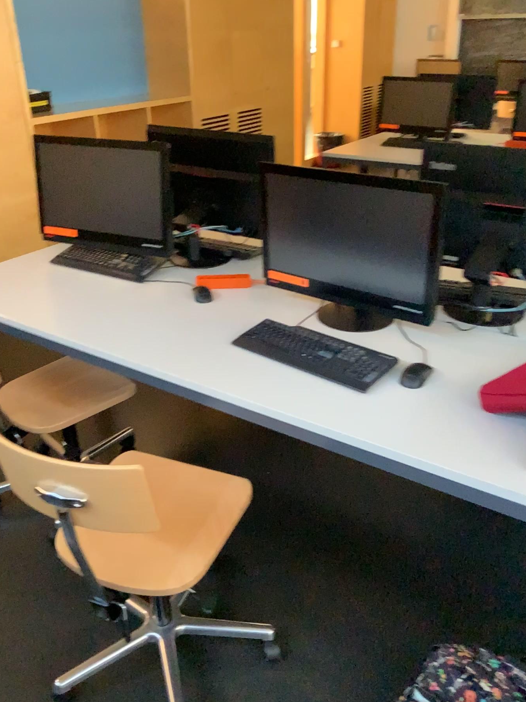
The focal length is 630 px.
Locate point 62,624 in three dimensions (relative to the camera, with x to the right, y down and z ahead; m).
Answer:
(-0.58, 0.79, 1.82)

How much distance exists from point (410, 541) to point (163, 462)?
2.97 feet

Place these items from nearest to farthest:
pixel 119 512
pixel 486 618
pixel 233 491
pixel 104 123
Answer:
pixel 119 512 → pixel 233 491 → pixel 486 618 → pixel 104 123

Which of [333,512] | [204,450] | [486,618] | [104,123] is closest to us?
[486,618]

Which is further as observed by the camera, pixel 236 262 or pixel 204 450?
pixel 204 450

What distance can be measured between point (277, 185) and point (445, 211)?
55cm

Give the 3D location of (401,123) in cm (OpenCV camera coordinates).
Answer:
(104, -170, 467)

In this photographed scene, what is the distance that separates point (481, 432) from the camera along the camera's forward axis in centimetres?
139

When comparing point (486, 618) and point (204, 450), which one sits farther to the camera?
point (204, 450)

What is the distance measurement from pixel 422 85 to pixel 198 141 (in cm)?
279

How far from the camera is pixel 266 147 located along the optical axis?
7.63 ft

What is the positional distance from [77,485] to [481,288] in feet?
4.44

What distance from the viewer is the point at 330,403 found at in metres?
1.52

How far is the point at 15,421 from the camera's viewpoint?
207 centimetres

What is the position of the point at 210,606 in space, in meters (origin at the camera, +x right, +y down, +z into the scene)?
(-0.16, 0.76, 1.85)

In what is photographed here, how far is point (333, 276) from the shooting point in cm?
185

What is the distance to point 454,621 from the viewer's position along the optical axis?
1799 millimetres

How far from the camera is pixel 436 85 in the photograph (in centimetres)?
449

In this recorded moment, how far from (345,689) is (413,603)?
354 millimetres

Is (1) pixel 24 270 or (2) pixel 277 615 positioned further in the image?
(1) pixel 24 270

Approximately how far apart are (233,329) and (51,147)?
1.07m

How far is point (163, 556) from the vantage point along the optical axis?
144 cm

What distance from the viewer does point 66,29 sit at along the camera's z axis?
435cm
